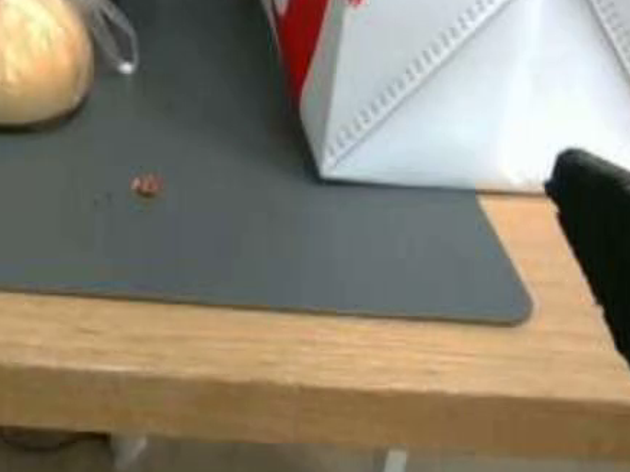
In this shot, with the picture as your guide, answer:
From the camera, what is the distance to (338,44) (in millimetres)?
316

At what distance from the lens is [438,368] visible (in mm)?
263

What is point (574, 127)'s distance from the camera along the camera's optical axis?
36.3 centimetres

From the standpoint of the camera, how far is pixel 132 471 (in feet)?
4.016

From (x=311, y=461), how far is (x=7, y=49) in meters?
1.087

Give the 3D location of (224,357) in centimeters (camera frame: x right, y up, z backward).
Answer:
(-3.2, -3.2, -24.8)

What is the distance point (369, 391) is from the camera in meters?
0.250

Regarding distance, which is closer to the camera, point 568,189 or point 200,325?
point 568,189

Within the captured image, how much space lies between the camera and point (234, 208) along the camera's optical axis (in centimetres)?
31.7

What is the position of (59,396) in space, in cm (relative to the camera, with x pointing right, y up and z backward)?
(-8.7, -4.1, -23.4)

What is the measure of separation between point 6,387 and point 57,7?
6.59 inches

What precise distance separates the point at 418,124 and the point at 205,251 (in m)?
0.115

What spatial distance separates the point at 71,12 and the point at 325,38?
0.438 feet

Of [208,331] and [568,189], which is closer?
[568,189]

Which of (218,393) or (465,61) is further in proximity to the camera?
(465,61)

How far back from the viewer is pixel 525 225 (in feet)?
1.145

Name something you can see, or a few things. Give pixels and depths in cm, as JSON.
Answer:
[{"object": "bun", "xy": [7, 48], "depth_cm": 31.6}]

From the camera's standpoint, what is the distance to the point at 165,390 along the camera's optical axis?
239 mm
